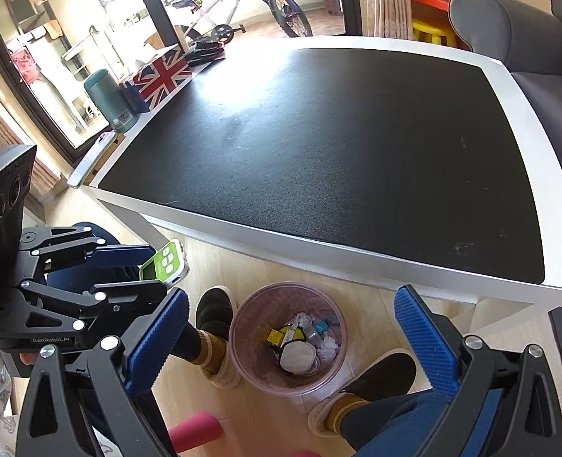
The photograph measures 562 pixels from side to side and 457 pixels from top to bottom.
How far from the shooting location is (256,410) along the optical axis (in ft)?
1.69

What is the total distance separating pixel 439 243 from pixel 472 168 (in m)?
0.11

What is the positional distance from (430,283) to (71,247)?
0.31 meters

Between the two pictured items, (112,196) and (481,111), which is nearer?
(481,111)

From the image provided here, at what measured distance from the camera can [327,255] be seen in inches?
9.02

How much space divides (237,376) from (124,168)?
52.9 centimetres

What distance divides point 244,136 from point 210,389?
0.62 m

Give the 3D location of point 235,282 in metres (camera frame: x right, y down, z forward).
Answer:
(-0.131, 0.156, 0.716)

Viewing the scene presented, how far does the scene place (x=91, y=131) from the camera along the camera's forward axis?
185.0 centimetres

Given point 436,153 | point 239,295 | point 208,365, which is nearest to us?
point 436,153

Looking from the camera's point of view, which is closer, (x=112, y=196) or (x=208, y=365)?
(x=112, y=196)

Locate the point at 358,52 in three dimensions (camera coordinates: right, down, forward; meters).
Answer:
(0.151, -0.347, 0.401)

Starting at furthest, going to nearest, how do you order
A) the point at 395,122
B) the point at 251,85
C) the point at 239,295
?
the point at 239,295, the point at 251,85, the point at 395,122

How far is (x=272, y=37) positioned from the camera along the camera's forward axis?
173.4 cm

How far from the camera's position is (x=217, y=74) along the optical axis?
48.3 cm

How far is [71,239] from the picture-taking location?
166 mm

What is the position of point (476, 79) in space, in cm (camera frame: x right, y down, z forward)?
(34.7, -26.4, 29.4)

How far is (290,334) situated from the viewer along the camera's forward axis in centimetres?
57.1

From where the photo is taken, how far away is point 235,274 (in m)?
0.73

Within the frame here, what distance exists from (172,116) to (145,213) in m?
0.21

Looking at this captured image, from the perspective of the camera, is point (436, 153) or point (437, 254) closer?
point (437, 254)

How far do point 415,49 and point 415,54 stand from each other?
0.04 m

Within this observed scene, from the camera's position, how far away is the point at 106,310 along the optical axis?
0.415ft
